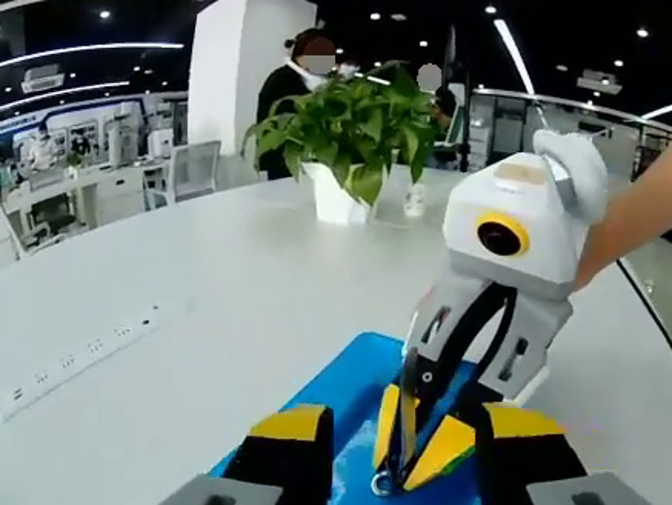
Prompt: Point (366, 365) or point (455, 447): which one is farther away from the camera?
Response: point (366, 365)

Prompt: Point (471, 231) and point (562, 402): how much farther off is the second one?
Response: 53mm.

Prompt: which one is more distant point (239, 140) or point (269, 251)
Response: Point (239, 140) is the more distant one.

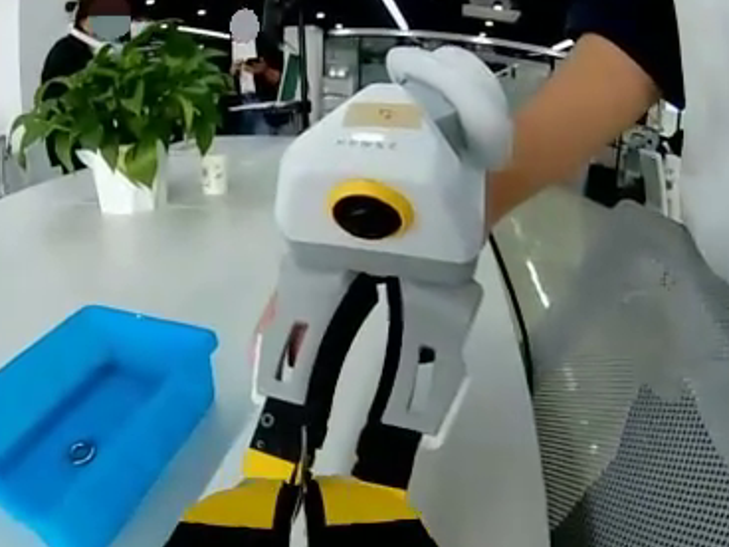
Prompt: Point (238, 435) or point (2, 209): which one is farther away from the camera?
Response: point (2, 209)

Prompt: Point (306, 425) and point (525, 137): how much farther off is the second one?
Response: 74mm.

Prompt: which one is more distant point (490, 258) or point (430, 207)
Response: Point (490, 258) is the more distant one.

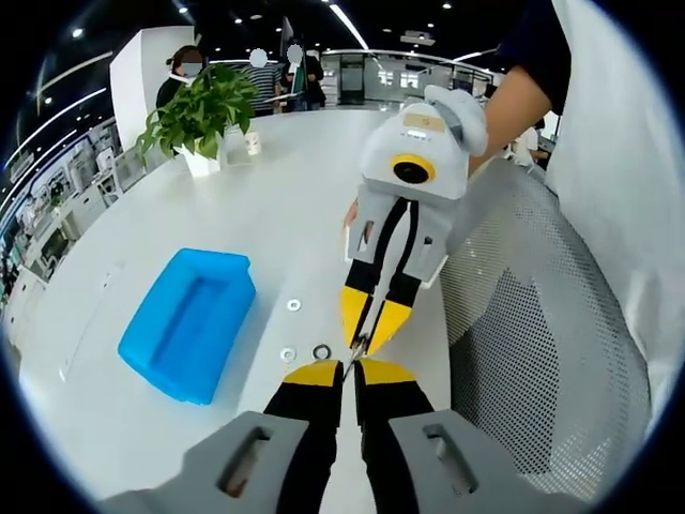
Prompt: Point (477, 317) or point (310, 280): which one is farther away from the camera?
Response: point (310, 280)

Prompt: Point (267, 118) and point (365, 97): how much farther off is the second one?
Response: 3254mm.

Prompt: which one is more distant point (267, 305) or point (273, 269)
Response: Point (273, 269) is the more distant one.

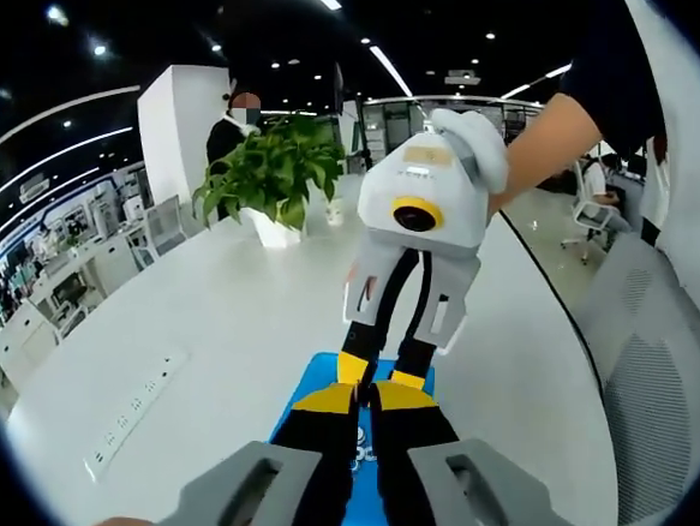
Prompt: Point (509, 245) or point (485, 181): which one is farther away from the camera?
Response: point (509, 245)

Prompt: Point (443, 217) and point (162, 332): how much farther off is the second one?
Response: 263mm.

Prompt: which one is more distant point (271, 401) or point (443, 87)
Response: Point (443, 87) is the more distant one.

